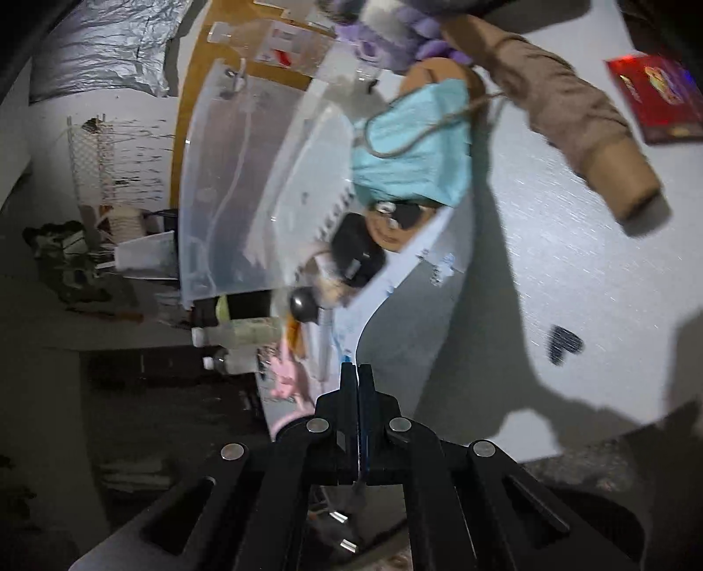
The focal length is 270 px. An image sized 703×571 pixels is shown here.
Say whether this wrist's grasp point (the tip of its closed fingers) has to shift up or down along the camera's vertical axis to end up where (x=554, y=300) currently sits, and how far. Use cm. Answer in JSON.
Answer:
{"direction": "up", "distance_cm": 3.8}

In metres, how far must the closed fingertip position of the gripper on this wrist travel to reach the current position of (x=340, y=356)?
0.244

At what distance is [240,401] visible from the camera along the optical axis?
7.041 ft

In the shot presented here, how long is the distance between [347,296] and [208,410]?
224.7 cm

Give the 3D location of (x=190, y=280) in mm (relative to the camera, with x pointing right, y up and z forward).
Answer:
(-265, 35, 383)

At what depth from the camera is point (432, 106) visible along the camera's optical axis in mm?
156

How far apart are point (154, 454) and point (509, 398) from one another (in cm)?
249.9

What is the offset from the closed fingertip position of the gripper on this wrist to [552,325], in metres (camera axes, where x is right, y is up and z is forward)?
(0.132, 0.021, 0.017)

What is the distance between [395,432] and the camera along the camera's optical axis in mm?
77

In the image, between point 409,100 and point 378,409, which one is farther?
point 409,100

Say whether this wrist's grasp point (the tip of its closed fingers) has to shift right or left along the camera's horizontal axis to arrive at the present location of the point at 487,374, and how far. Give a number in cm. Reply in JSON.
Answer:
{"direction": "right", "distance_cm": 10.5}

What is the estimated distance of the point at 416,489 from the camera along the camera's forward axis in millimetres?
54

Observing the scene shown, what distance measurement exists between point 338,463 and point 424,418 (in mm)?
205

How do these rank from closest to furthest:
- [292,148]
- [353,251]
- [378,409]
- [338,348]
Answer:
[378,409]
[353,251]
[338,348]
[292,148]

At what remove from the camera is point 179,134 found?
2.817 feet

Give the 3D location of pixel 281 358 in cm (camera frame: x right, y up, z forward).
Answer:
(-14.1, -10.9, 50.7)

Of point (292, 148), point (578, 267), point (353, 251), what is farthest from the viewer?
point (292, 148)

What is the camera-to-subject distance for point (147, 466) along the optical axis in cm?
141.4

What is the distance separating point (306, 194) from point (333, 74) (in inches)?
9.56

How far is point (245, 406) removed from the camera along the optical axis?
2145 millimetres

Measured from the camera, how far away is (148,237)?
1168 mm

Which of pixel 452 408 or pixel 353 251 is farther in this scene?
pixel 353 251

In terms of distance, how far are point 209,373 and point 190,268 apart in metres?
2.163

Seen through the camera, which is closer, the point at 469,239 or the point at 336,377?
the point at 469,239

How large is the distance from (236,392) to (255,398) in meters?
0.176

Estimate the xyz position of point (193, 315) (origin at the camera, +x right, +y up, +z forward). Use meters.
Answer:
(-1.185, -0.097, 1.759)

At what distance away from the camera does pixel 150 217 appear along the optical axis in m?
1.156
